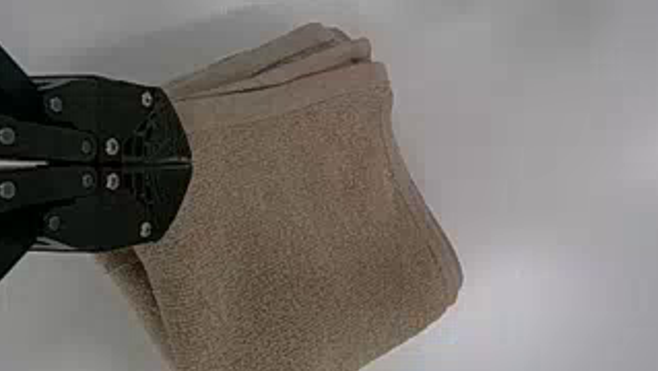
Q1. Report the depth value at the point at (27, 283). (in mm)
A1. About 232 millimeters from the camera.

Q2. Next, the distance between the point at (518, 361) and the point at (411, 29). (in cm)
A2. Around 27.7 centimeters.

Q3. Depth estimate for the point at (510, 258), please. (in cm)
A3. 35.8 centimeters from the camera.

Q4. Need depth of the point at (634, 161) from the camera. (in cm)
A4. 41.3 centimeters or so.

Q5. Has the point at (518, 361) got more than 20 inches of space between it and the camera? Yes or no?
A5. No.

